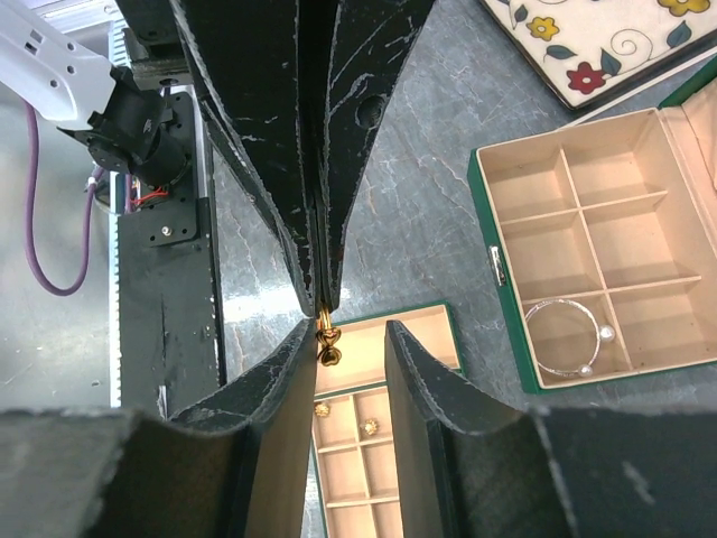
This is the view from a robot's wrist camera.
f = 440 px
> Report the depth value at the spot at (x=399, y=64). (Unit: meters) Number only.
0.098
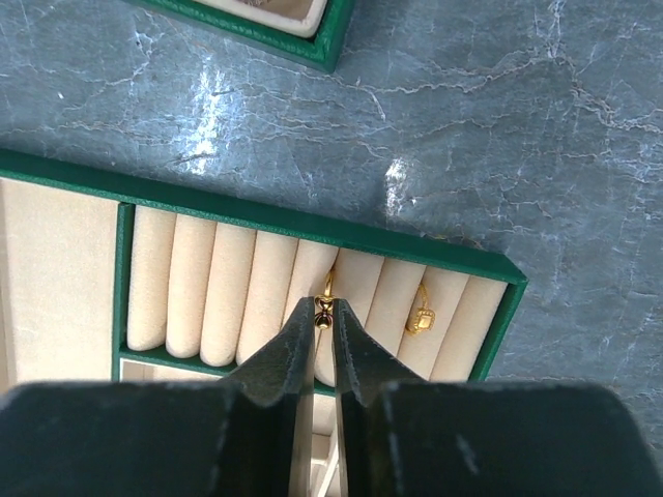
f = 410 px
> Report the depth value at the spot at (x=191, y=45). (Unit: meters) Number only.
0.143
